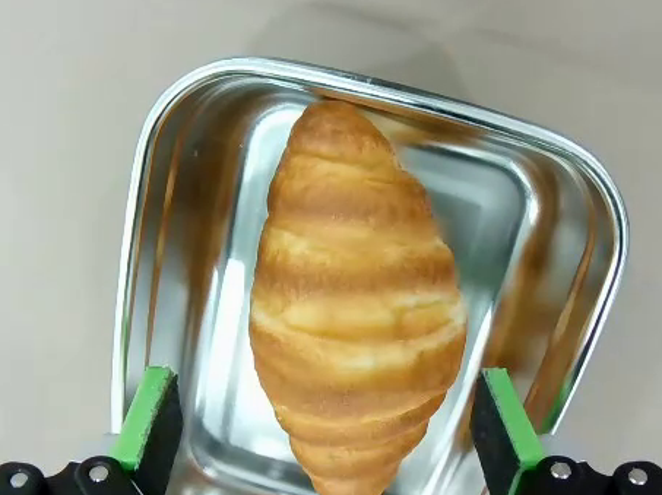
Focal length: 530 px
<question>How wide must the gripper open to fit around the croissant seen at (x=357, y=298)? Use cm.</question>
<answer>around 6.4 cm</answer>
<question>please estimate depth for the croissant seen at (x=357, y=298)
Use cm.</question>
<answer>around 14.2 cm</answer>
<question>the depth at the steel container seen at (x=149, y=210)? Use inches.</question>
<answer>around 5.4 in</answer>
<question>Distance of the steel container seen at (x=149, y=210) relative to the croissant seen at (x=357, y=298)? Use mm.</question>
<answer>around 61 mm</answer>
